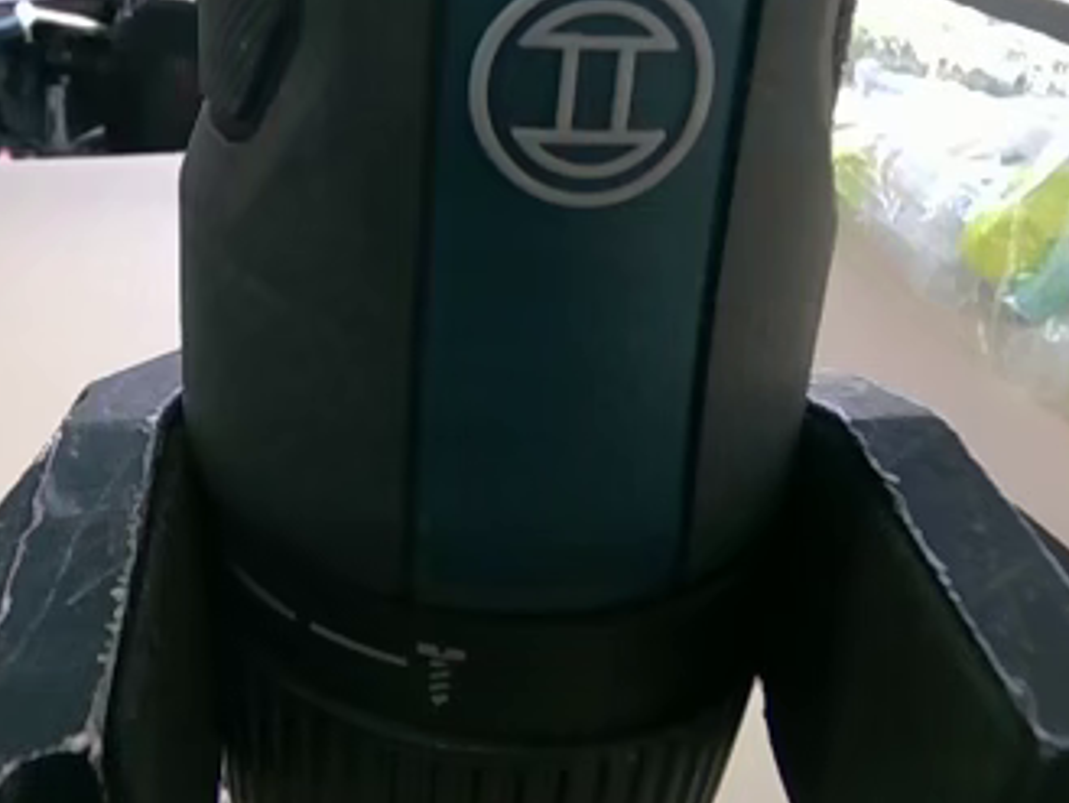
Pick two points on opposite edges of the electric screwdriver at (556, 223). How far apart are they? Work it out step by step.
Actual size ≈ 3.5 cm
Edges: (182, 215), (829, 230)
Size in the image = √((829 − 182)² + (230 − 215)²) = 647 px
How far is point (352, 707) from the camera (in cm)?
7.4
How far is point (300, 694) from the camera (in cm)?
7.6
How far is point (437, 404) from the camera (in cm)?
6.5
